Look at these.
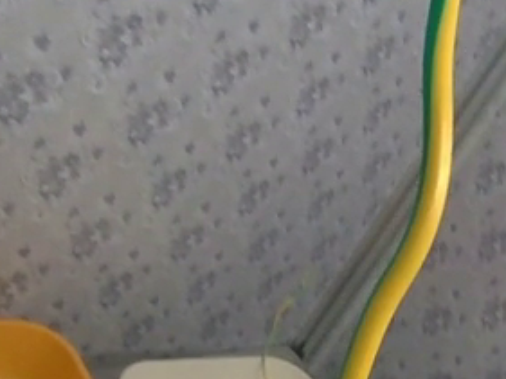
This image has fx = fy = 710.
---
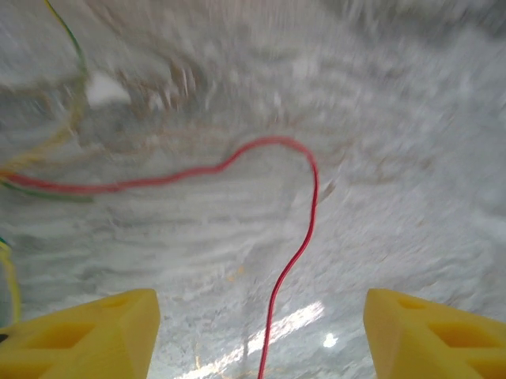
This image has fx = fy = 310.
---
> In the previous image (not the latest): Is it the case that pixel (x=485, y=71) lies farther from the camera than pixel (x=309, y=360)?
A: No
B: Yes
A
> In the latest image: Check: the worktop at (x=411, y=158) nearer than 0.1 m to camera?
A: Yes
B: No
B
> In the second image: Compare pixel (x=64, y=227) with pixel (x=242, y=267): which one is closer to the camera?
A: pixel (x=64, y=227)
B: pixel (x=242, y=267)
A
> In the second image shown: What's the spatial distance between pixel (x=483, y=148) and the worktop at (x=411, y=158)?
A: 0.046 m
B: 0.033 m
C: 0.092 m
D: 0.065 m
C
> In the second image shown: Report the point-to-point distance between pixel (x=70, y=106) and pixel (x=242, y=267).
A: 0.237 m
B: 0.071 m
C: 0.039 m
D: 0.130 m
D
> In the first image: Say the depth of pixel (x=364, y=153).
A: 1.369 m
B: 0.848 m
B
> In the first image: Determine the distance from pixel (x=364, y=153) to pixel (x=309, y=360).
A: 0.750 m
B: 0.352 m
B
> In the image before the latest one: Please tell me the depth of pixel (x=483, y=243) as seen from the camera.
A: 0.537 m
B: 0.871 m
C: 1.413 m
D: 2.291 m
B
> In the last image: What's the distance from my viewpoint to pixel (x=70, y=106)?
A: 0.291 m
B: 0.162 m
B
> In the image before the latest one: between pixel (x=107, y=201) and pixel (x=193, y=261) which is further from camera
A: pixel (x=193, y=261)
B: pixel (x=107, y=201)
A
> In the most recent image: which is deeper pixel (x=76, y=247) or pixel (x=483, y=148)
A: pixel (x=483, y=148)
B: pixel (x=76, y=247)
A
